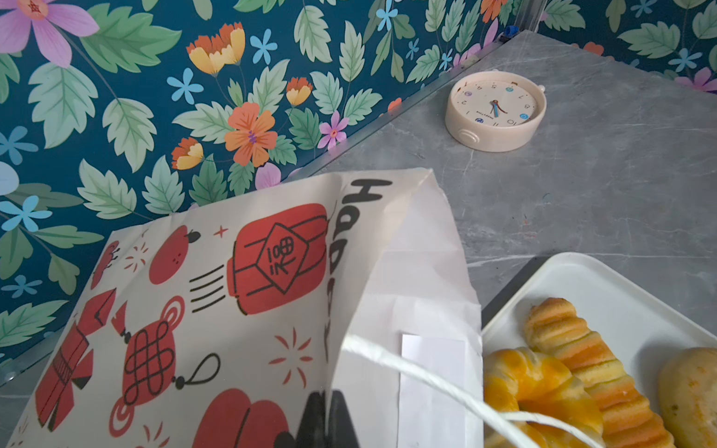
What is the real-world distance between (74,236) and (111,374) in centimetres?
23.3

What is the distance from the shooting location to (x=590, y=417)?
0.762ft

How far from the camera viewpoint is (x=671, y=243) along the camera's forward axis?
36.6cm

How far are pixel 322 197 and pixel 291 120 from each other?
0.974 ft

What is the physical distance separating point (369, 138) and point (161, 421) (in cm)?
42.0

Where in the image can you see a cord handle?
[412,369]

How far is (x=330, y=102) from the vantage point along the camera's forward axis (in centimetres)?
44.5

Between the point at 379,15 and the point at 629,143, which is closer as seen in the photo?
the point at 379,15

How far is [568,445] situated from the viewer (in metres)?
0.221

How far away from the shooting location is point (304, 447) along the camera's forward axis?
2.58 inches

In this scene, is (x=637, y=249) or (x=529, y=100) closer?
(x=637, y=249)

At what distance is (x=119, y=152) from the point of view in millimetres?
291

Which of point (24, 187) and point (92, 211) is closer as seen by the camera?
point (24, 187)

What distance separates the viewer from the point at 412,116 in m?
0.502

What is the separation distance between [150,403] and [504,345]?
29.0cm

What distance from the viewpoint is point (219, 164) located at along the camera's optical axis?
375 millimetres

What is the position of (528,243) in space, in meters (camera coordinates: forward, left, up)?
(0.371, -0.189, -0.021)

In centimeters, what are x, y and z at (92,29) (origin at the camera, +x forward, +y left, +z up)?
(23.5, 21.5, 14.7)
